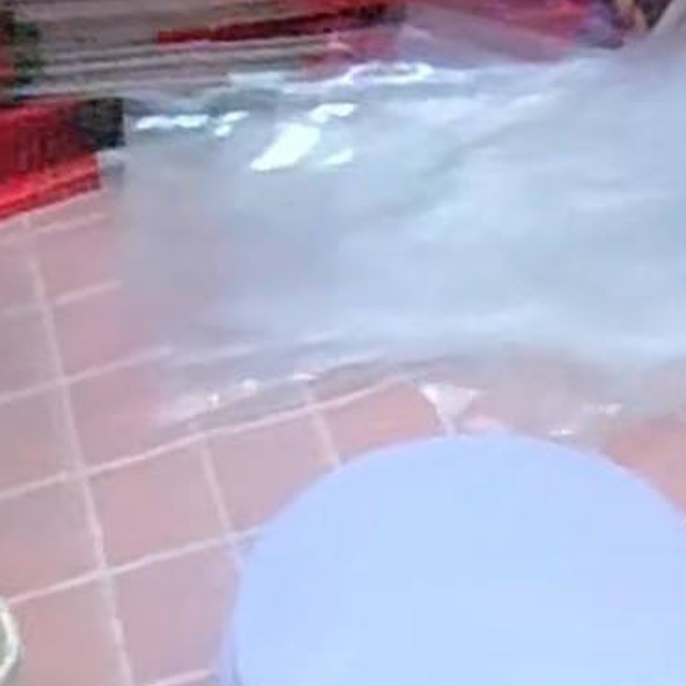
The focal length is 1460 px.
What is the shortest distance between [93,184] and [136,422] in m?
0.129

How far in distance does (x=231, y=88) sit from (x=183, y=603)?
246 mm

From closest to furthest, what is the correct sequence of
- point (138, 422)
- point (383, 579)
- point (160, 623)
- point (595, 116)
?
point (383, 579), point (160, 623), point (138, 422), point (595, 116)

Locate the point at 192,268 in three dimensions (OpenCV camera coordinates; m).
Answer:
(-0.056, -0.027, 0.558)

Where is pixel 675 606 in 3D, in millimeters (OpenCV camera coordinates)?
(87, 69, 373)

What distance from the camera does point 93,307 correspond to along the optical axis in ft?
1.820

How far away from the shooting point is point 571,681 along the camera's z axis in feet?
1.201

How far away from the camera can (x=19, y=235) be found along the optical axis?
1.924 feet

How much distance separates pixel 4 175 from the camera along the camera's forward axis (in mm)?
601

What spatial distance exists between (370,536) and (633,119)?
0.229 metres

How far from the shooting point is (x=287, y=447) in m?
0.488

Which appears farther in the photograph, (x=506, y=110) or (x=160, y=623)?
(x=506, y=110)

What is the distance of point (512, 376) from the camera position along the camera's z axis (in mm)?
493

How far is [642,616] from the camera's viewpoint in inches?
14.72

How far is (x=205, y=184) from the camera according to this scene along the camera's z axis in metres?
0.582

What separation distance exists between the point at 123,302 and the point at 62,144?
3.46 inches

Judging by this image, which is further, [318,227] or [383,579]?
[318,227]

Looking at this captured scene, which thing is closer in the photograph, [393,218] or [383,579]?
[383,579]

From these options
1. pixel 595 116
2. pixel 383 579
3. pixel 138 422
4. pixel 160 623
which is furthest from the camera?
pixel 595 116

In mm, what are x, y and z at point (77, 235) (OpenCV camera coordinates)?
(-102, -41, 580)

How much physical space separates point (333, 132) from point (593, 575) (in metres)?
0.256

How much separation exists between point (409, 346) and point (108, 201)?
15.1 centimetres

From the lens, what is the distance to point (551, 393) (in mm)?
484
